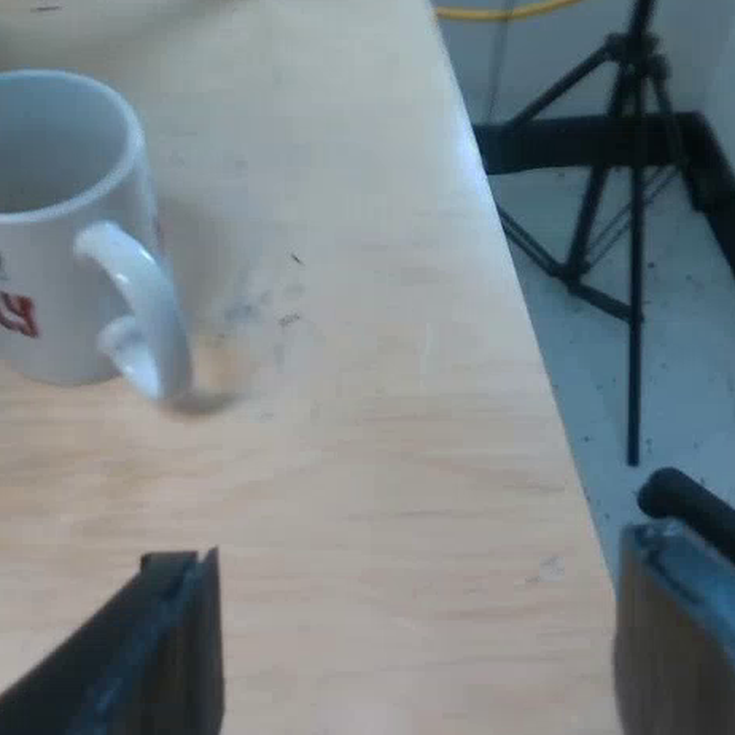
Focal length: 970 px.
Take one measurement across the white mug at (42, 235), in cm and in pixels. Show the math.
True size ≈ 12.3 cm
Opposite edges: (7, 71), (75, 382)
Size in the image = √((75 − 7)² + (382 − 71)²) = 318 px
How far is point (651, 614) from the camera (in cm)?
10.5
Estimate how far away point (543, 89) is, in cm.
144.4
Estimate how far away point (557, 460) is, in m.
0.40
